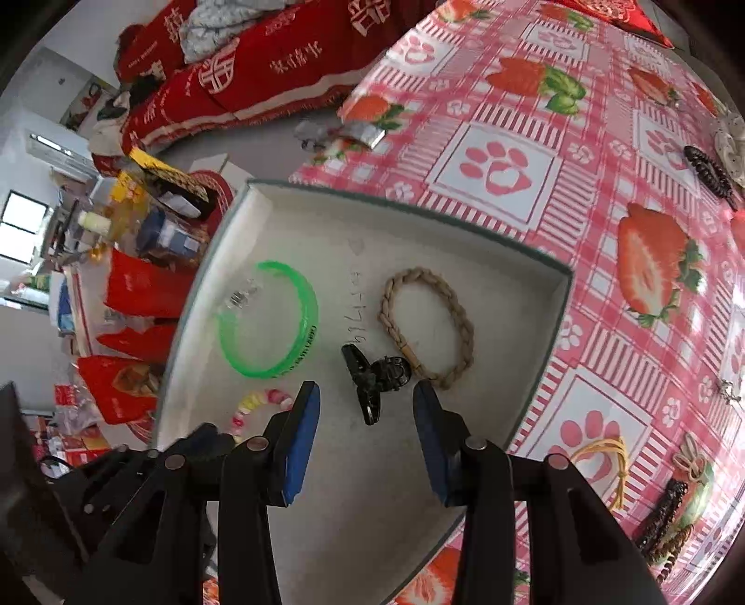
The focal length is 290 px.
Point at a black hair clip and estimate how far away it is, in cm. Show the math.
Position in the image: (386, 374)
Edges: (356, 385), (411, 367)
Span in pixels = sqrt((411 - 356)**2 + (385 - 367)**2) = 58 px
Real span ~ 2.9 cm
Depth = focal length * real span / span in pixels = 290 * 2.9 / 58 = 14.5 cm
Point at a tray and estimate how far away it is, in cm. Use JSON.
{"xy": [366, 521], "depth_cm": 13.9}
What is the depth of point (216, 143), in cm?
117.3
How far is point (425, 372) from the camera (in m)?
0.14
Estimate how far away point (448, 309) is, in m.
0.14
